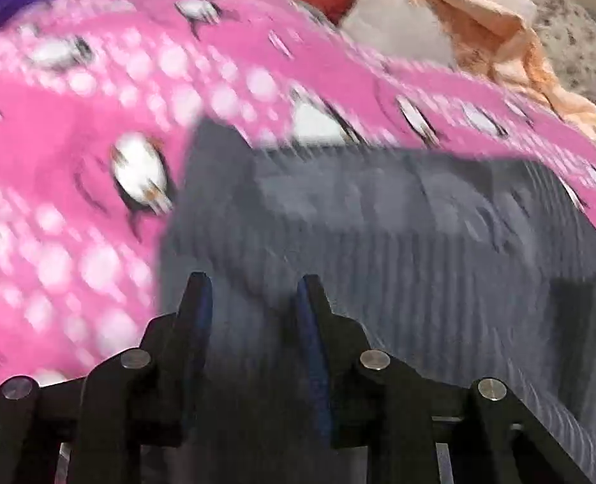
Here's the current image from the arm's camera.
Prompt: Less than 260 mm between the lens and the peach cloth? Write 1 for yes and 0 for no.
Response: 0

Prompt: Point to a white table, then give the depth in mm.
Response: I'd need a view that shows the white table, and this one doesn't.

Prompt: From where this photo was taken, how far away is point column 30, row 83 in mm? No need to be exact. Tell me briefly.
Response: Estimated at 194 mm.

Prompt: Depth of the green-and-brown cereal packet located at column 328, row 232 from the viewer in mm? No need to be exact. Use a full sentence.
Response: No green-and-brown cereal packet in view, so I can't say.

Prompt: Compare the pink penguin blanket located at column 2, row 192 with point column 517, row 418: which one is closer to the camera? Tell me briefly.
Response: I'd say point column 517, row 418.

